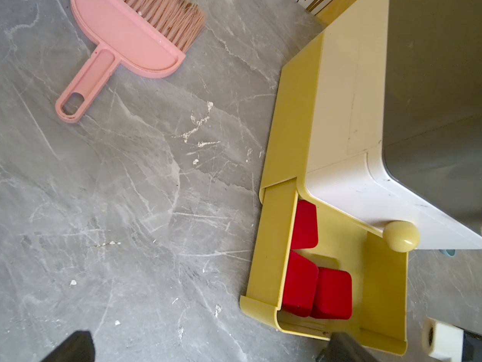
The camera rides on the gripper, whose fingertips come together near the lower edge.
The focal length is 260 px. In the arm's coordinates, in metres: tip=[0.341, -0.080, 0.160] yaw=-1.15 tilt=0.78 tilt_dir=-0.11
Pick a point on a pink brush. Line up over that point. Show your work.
Pink brush: at (136, 15)
Going straight down, the gripper lands at: (130, 290)
Gap right in the image ≈ -0.010 m (measured parallel to the ground, though from here the point appears right of the landing spot)
Gap up in the image ≈ 0.257 m
Image right, in the arm's axes = (cos(yaw), sin(yaw)) = (cos(-1.15), sin(-1.15)) = (0.408, -0.913)
Image up, in the arm's axes = (-sin(yaw), cos(yaw)) = (0.913, 0.408)
Move = gap right × image right + gap up × image up = -0.010 × (0.408, -0.913) + 0.257 × (0.913, 0.408) = (0.231, 0.114) m
New position = tip + move = (0.341, -0.080) + (0.231, 0.114) = (0.572, 0.034) m
Length of the move = √(0.231² + 0.114²) = 0.258 m
Lined up already (within 0.02 m)? 0.258 ≥ 0.02, so no
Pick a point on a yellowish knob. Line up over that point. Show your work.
Yellowish knob: at (401, 235)
Going straight down, the gripper lands at: (130, 290)
Gap right in the image ≈ 0.223 m
Gap up in the image ≈ 0.046 m
Image right, in the arm's axes = (cos(yaw), sin(yaw)) = (cos(-1.15), sin(-1.15)) = (0.408, -0.913)
Image up, in the arm's axes = (-sin(yaw), cos(yaw)) = (0.913, 0.408)
Move = gap right × image right + gap up × image up = 0.223 × (0.408, -0.913) + 0.046 × (0.913, 0.408) = (0.133, -0.185) m
New position = tip + move = (0.341, -0.080) + (0.133, -0.185) = (0.474, -0.265) m
Length of the move = √(0.133² + (-0.185)²) = 0.228 m
Lined up already (within 0.02 m)? 0.228 ≥ 0.02, so no
